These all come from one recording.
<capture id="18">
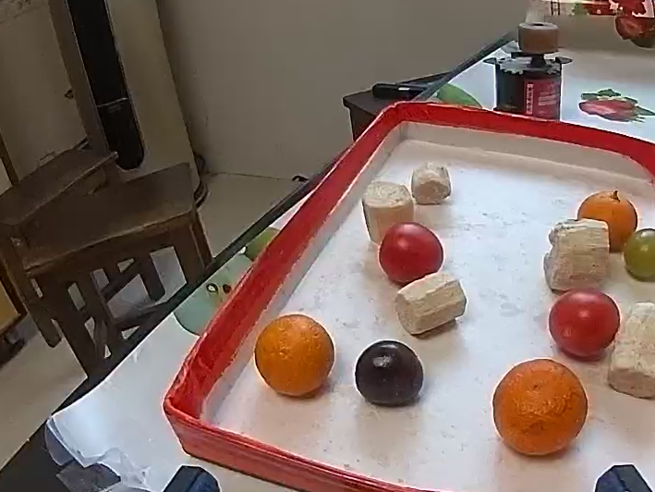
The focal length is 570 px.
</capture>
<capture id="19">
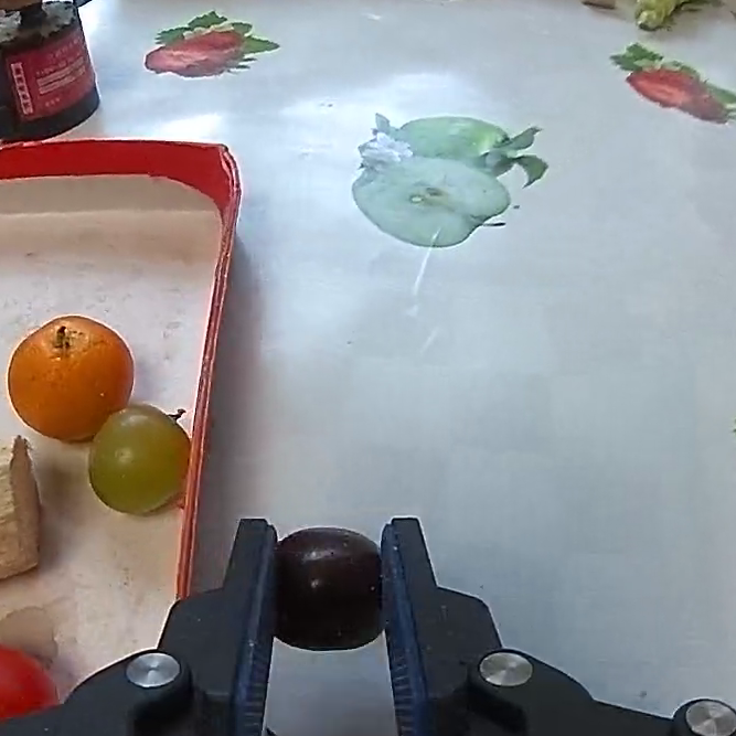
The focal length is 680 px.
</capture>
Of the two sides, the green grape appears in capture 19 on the left.
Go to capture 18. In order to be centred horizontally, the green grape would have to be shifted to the left.
